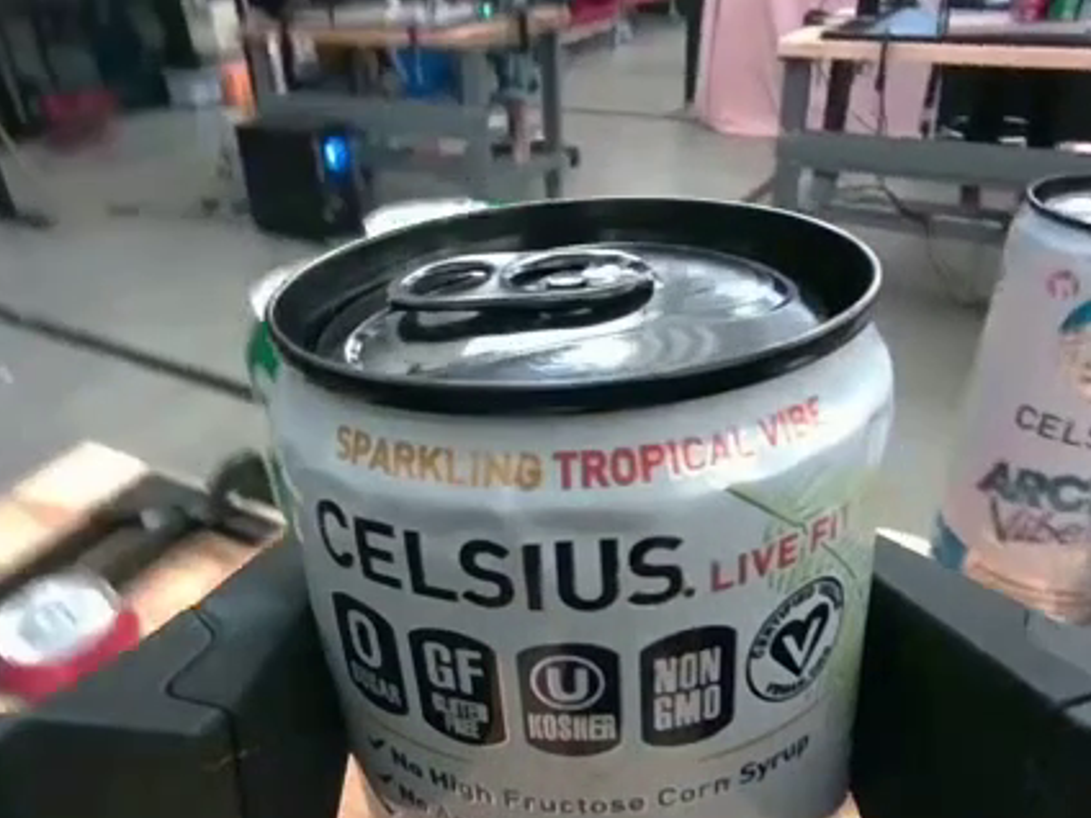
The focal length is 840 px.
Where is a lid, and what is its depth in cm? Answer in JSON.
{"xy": [600, 302], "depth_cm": 7.3}
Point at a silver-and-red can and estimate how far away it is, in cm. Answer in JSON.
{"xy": [63, 623], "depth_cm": 38.9}
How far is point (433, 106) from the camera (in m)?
3.267
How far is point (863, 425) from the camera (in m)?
0.065
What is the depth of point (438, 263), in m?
0.086
